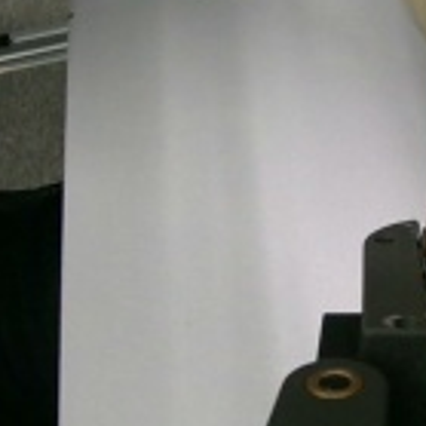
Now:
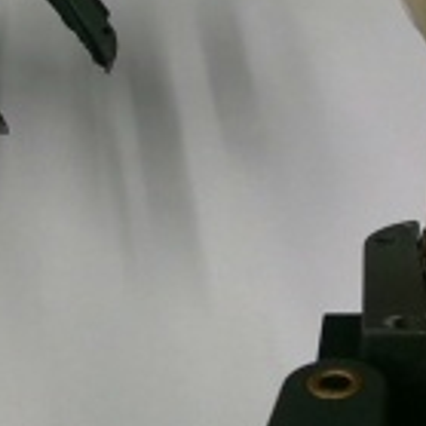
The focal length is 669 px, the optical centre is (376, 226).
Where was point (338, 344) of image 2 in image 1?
on the gripper
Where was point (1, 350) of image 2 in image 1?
[159, 262]
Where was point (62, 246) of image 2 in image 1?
[239, 144]
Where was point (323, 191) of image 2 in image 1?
out of view
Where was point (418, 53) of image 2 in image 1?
out of view
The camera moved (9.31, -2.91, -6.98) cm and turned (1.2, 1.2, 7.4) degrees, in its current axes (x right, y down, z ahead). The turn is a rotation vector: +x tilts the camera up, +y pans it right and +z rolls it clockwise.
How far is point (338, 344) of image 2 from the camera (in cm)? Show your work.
In image 1: it moves with the camera, so can't triangulate
Estimated depth ≈ 8.9 cm
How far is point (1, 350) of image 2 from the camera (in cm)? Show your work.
In image 1: (159, 262)
Lens distortion: small
Without the rotation = (159, 262) rotated by (-1.2, -1.2, -7.4) degrees = (150, 305)
Parallax in x = 150 − 1 = 149 px
Pixels from centre = 150 − 376 = -226 px
Depth = (focal length × move right − pixels from centre × move ahead) / parallax = (669 × 9.31 − (-226) × (-6.98)) / 149 = (6228.39 − 1577.48) / 149 = 4650.91 / 149 = 31.2 cm
